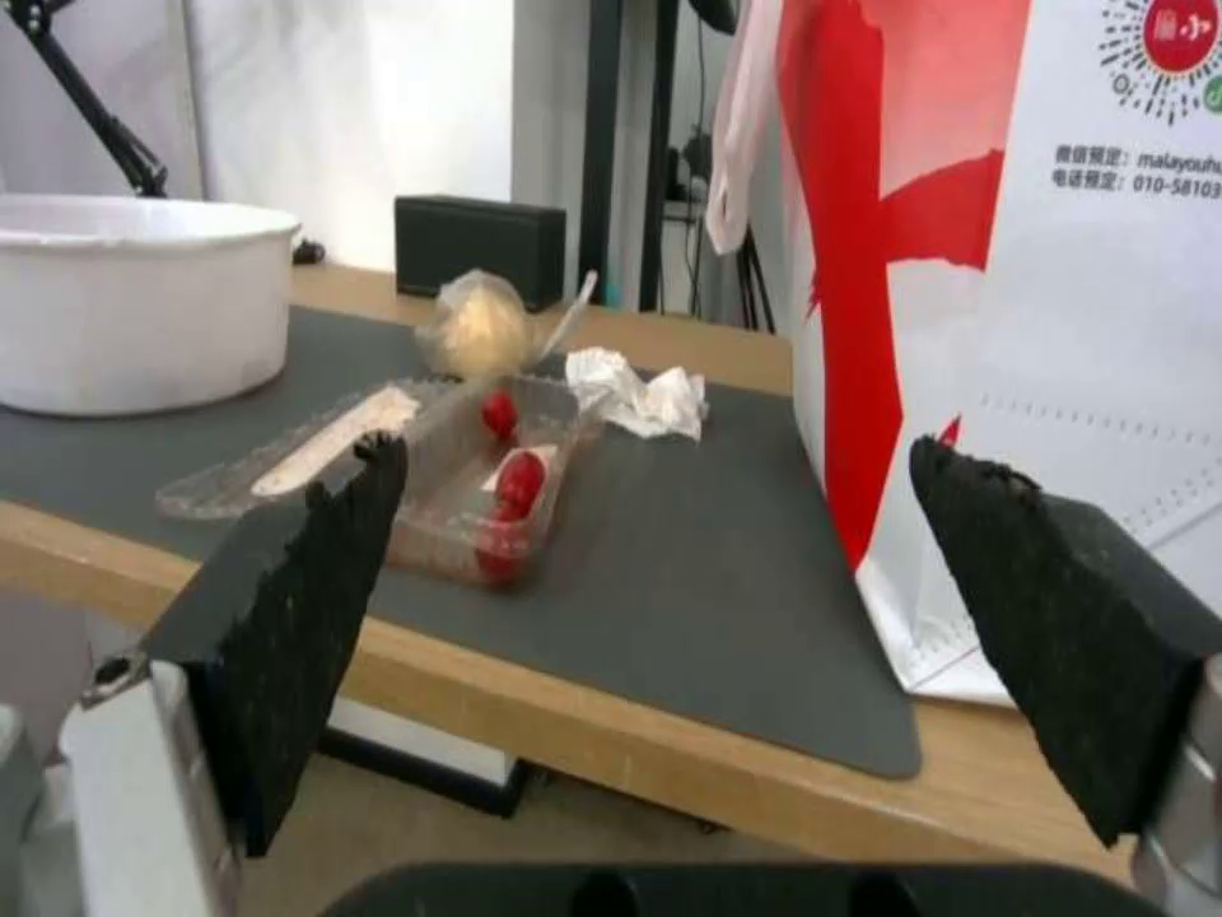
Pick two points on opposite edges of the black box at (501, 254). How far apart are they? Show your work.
Actual size ≈ 22.4 cm
Endpoints: (395, 242), (564, 261)
Apparent size = √((564 - 395)² + (261 - 242)²) = 170 px
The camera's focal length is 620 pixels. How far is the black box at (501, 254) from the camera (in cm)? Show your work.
Distance = focal length × actual size / apparent size = 620 × 22.4 / 170 = 81.7 cm
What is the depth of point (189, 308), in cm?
40.3
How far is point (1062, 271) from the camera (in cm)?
21.6
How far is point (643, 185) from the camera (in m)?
1.467
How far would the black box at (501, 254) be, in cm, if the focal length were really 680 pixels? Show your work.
Distance = focal length × actual size / apparent size = 680 × 22.4 / 170 = 89.6 cm
